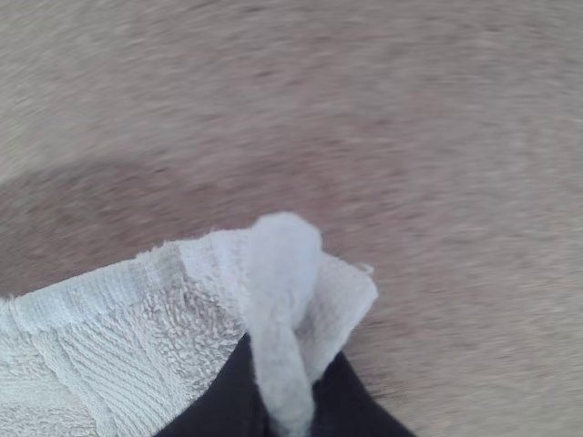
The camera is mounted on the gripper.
1. distance from camera to the point at [42, 314]?
10.5 cm
2. What's the distance to the point at [496, 150] from the camera position?
9.6 cm
3. Estimate depth: the point at [27, 198].
10.3 cm
4. Please report the distance between the lens and the point at [185, 366].
10.4 cm
5. how far away is the point at [45, 65] from the camera in this shot
9.6 cm
